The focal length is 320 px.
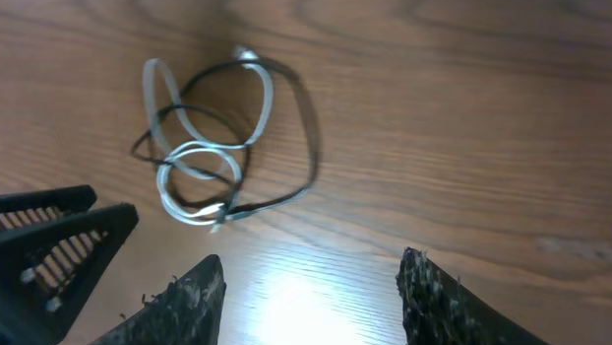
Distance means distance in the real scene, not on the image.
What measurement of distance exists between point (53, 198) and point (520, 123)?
392 millimetres

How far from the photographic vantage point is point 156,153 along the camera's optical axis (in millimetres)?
380

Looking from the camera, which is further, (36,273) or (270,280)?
(270,280)

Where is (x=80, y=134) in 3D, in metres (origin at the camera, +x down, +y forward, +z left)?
(-0.049, 0.405, 0.291)

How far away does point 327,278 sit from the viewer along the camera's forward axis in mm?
337

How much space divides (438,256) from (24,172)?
1.755ft

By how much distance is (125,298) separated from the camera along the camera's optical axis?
0.400 meters

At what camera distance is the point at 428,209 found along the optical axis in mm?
311

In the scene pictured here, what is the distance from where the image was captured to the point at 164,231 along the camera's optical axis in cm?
38.2

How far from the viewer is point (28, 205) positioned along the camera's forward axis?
225 millimetres

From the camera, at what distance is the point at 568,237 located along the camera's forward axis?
0.284 metres

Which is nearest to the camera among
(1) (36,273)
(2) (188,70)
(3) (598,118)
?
(1) (36,273)

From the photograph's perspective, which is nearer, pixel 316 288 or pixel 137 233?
pixel 316 288

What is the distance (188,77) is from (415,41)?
249 mm

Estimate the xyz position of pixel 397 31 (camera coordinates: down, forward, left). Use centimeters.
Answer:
(-13.8, 31.0, -8.9)

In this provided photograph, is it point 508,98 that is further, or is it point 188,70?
point 188,70

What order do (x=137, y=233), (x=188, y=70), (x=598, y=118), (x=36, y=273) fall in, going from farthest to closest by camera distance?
1. (x=137, y=233)
2. (x=188, y=70)
3. (x=598, y=118)
4. (x=36, y=273)

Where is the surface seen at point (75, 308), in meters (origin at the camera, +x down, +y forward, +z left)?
(0.075, 0.175, 0.128)

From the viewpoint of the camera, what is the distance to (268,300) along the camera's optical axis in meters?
0.354

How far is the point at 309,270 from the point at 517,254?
7.84 inches

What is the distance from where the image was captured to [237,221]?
1.177ft

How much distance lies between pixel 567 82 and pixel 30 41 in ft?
2.039

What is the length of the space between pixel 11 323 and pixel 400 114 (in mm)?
312
